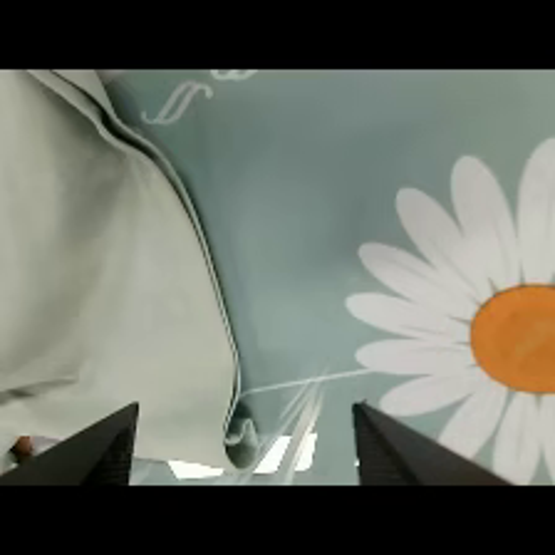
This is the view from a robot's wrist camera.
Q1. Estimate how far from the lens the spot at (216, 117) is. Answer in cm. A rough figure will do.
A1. about 21 cm

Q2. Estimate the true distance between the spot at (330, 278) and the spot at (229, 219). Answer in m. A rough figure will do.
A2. about 0.05 m

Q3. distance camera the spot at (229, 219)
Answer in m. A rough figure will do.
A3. about 0.23 m

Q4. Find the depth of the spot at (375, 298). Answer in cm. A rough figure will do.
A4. about 21 cm

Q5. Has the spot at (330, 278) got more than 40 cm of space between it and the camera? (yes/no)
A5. no

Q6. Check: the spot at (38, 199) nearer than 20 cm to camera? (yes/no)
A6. no

